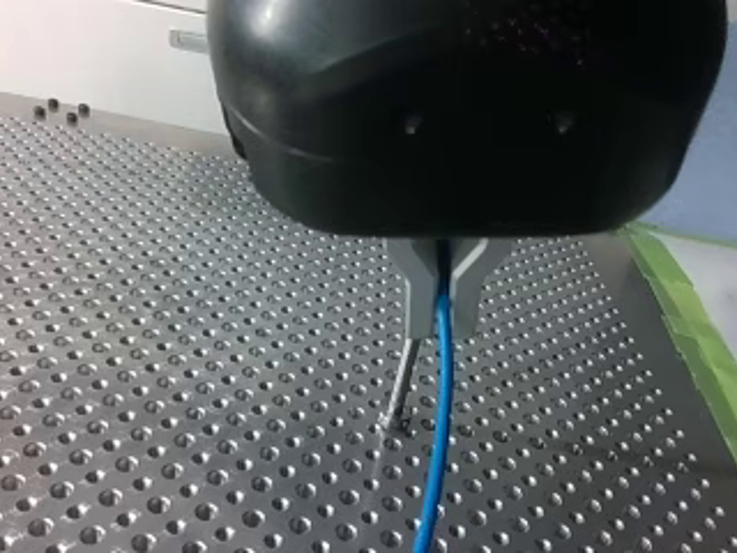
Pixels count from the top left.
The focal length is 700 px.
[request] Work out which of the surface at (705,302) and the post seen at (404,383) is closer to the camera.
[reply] The post seen at (404,383).
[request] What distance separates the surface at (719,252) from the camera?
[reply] 70.5 centimetres.
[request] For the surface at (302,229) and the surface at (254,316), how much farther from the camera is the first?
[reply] 13.3 centimetres.
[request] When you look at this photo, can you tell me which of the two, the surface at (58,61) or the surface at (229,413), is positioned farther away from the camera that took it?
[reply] The surface at (58,61).
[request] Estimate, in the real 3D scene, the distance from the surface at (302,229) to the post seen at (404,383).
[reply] 24.5 centimetres.
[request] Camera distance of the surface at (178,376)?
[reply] 37.4 centimetres.
